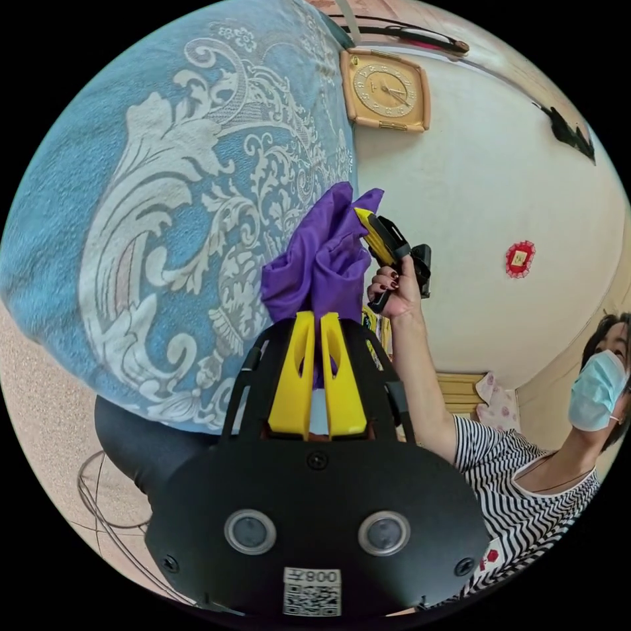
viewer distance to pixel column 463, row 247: 34.7 inches
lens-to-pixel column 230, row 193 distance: 4.1 inches
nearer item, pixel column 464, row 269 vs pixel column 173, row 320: pixel column 173, row 320
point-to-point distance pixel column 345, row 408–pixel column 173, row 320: 3.5 inches
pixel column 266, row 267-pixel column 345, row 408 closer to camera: pixel column 345, row 408
